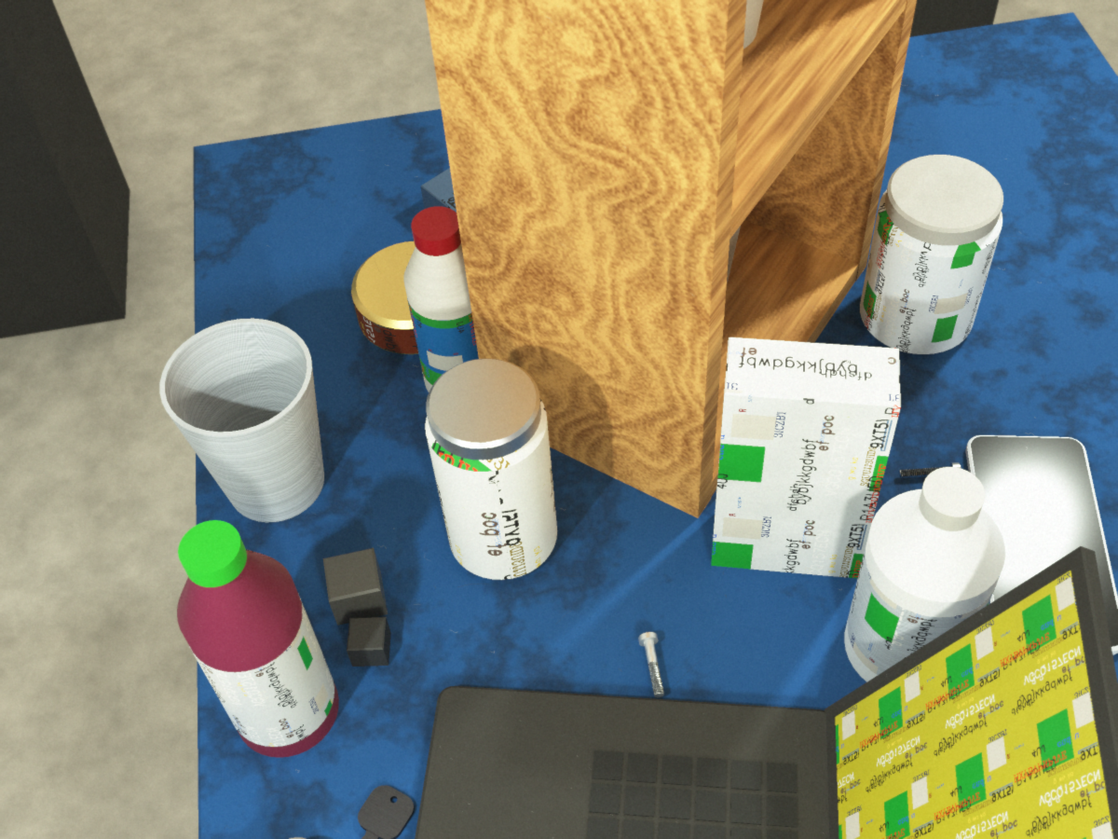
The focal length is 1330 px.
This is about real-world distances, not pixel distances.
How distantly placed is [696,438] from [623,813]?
216 mm

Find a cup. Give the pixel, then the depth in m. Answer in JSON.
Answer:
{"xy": [243, 395], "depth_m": 0.858}

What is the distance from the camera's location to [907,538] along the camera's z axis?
2.224 ft

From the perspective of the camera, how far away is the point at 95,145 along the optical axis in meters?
2.090

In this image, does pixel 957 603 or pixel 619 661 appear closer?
pixel 957 603

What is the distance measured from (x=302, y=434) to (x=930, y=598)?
37.5cm

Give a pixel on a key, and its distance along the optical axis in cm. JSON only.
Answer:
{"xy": [385, 813], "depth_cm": 73.4}

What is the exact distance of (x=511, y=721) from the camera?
2.474 feet

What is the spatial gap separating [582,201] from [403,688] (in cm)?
30.5

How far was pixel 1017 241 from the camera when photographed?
3.211ft

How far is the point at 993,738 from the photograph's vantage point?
1.997ft

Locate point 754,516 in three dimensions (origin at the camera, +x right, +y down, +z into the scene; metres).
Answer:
(0.113, 0.057, 0.774)

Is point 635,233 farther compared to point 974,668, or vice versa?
point 635,233

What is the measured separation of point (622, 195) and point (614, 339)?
4.48 inches

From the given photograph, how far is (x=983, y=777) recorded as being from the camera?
60.6 cm

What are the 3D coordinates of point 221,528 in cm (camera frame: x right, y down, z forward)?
(-16.4, 5.3, 64.5)

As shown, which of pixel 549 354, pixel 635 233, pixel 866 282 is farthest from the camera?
pixel 866 282

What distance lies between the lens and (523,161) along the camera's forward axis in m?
0.689

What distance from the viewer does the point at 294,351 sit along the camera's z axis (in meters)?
0.818
